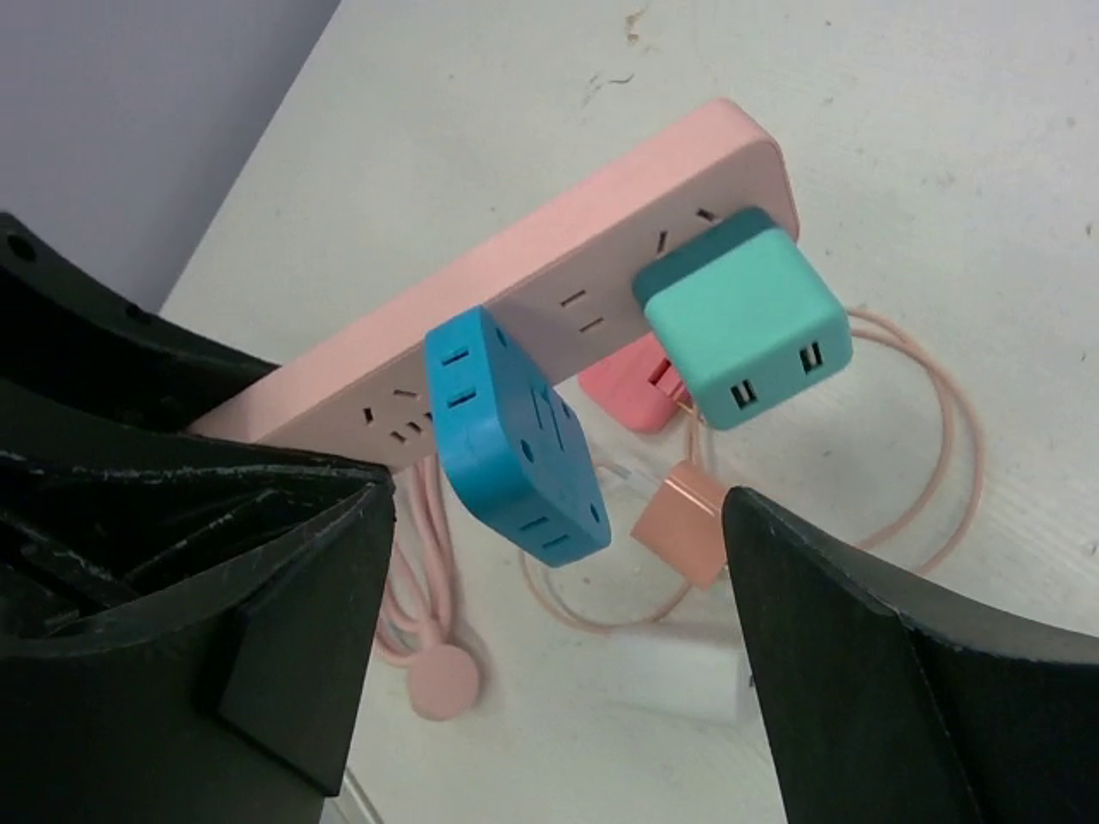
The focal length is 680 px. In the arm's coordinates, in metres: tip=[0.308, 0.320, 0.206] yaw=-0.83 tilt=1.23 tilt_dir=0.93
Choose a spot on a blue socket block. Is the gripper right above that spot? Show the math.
Blue socket block: pixel (512, 447)
Going straight down, the gripper lands at: (556, 503)
Error right in the image ≈ -0.004 m
Error up in the image ≈ 0.010 m
Image right, in the arm's axes = (cos(yaw), sin(yaw)) = (cos(-0.83), sin(-0.83)) = (0.675, -0.738)
Image up, in the arm's axes = (-sin(yaw), cos(yaw)) = (0.738, 0.675)
Move = error right × image right + error up × image up = -0.004 × (0.675, -0.738) + 0.010 × (0.738, 0.675) = (0.005, 0.010) m
New position = tip + move = (0.308, 0.320) + (0.005, 0.010) = (0.313, 0.330) m
Distance to move = √(0.005² + 0.010²) = 0.011 m
Lined up (within 0.02 m)? 0.011 < 0.02, so yes
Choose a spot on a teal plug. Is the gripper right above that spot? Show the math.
Teal plug: pixel (742, 313)
Going straight down, the gripper lands at: (556, 503)
Error right in the image ≈ 0.040 m
Error up in the image ≈ 0.044 m
Image right, in the arm's axes = (cos(yaw), sin(yaw)) = (cos(-0.83), sin(-0.83)) = (0.675, -0.738)
Image up, in the arm's axes = (-sin(yaw), cos(yaw)) = (0.738, 0.675)
Move = error right × image right + error up × image up = 0.040 × (0.675, -0.738) + 0.044 × (0.738, 0.675) = (0.059, 0.000) m
New position = tip + move = (0.308, 0.320) + (0.059, 0.000) = (0.367, 0.320) m
Distance to move = √(0.059² + 0.000²) = 0.059 m
Lined up (within 0.02 m)? 0.059 ≥ 0.02, so no
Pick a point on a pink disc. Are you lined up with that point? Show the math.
Pink disc: pixel (443, 677)
Going straight down, the gripper lands at: (556, 503)
Error right in the image ≈ -0.173 m
Error up in the image ≈ -0.049 m
Image right, in the arm's axes = (cos(yaw), sin(yaw)) = (cos(-0.83), sin(-0.83)) = (0.675, -0.738)
Image up, in the arm's axes = (-sin(yaw), cos(yaw)) = (0.738, 0.675)
Move = error right × image right + error up × image up = -0.173 × (0.675, -0.738) + (-0.049) × (0.738, 0.675) = (-0.153, 0.095) m
New position = tip + move = (0.308, 0.320) + (-0.153, 0.095) = (0.155, 0.415) m
Distance to move = √((-0.153)² + 0.095²) = 0.180 m
Lined up (within 0.02 m)? 0.180 ≥ 0.02, so no
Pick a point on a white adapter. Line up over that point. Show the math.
White adapter: pixel (670, 670)
Going straight down, the gripper lands at: (556, 503)
Error right in the image ≈ -0.024 m (measured parallel to the ground, though from here the point appears right of the landing spot)
Error up in the image ≈ -0.041 m
Image right, in the arm's axes = (cos(yaw), sin(yaw)) = (cos(-0.83), sin(-0.83)) = (0.675, -0.738)
Image up, in the arm's axes = (-sin(yaw), cos(yaw)) = (0.738, 0.675)
Move = error right × image right + error up × image up = -0.024 × (0.675, -0.738) + (-0.041) × (0.738, 0.675) = (-0.046, -0.010) m
New position = tip + move = (0.308, 0.320) + (-0.046, -0.010) = (0.262, 0.310) m
Distance to move = √((-0.046)² + (-0.010)²) = 0.047 m
Lined up already (within 0.02 m)? 0.047 ≥ 0.02, so no
